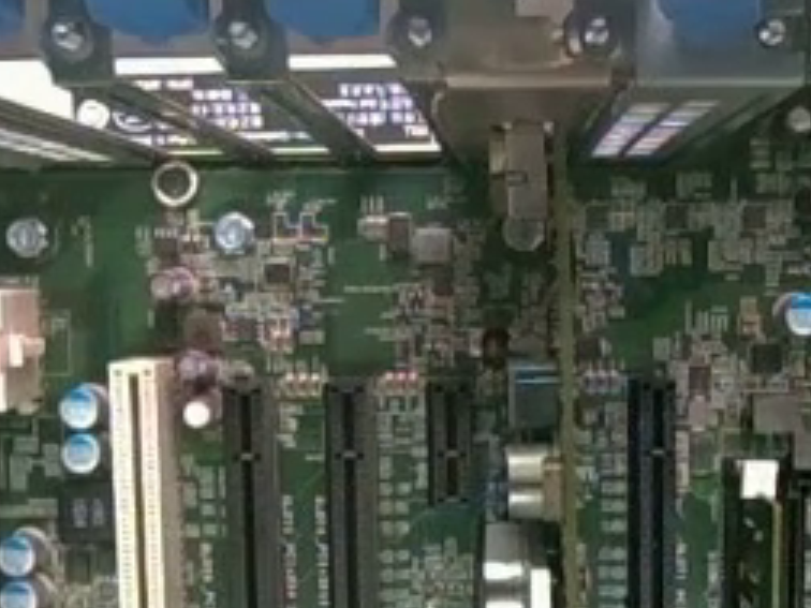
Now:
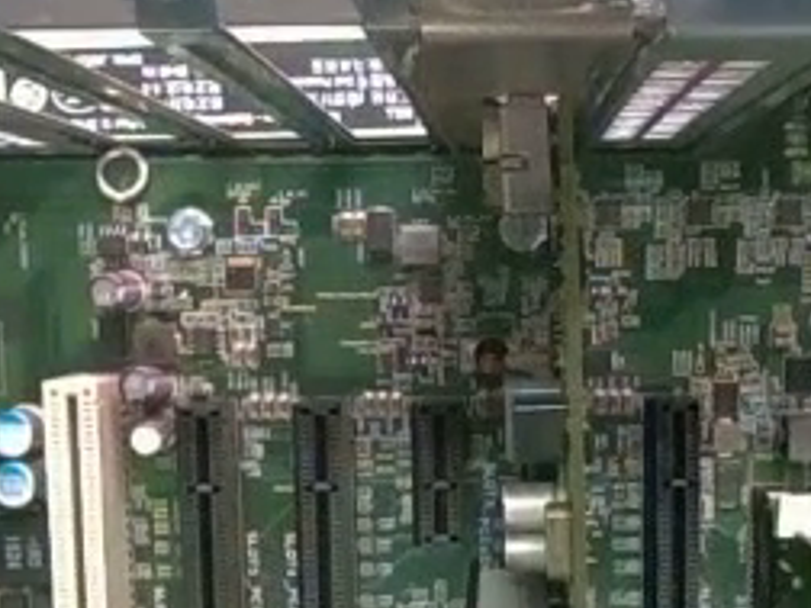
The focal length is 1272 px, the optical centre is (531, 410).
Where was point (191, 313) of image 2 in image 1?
[235, 305]
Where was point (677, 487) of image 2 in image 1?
[657, 455]
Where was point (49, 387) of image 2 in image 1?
[114, 368]
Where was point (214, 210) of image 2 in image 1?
[254, 215]
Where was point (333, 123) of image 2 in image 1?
[359, 141]
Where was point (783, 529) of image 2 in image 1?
[747, 490]
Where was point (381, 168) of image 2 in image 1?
[400, 179]
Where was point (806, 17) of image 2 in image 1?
[746, 72]
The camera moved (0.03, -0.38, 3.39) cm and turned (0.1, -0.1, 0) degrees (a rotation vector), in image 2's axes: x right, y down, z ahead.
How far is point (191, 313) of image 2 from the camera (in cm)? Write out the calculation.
In image 1: (235, 305)
Lens distortion: small
With the camera's turn undone = (235, 305) rotated by (-0.1, 0.1, 0) degrees = (237, 307)
Disparity in x = 237 − 191 = 46 px
Pixels from centre = 237 − 531 = -294 px
Depth = (focal length × move right − pixels from centre × move ahead) ÷ disparity = (1272 × 0.03 − (-294) × 3.39) ÷ 46 = (38.16 − (-996.66)) ÷ 46 = 1034.82 ÷ 46 = 22.5 cm
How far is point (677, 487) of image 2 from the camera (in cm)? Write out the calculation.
In image 1: (657, 455)
Lens distortion: small
With the camera's turn undone = (657, 455) rotated by (-0.1, 0.1, 0) degrees = (659, 457)
Disparity in y = 457 − 487 = -30 px
Pixels from centre = 457 − 410 = 47 px
Depth = (focal length × move down − pixels from centre × move ahead) ÷ disparity = (1272 × (-0.38) − 47 × 3.39) ÷ (-30) = (-483.36 − 159.33) ÷ (-30) = -642.69 ÷ (-30) = 21.4 cm
